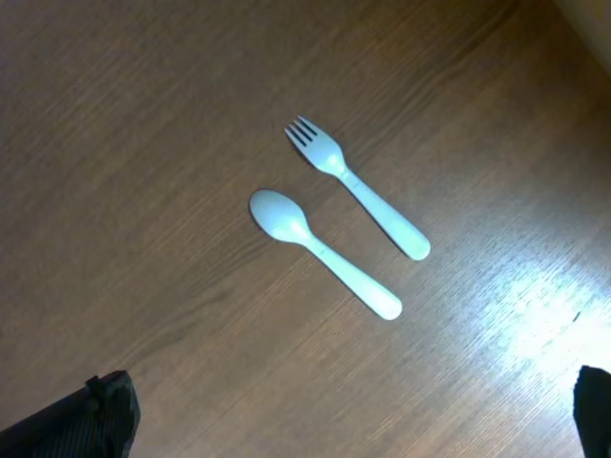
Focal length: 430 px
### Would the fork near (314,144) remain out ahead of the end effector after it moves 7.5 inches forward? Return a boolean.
true

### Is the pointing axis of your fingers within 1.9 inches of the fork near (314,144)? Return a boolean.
true

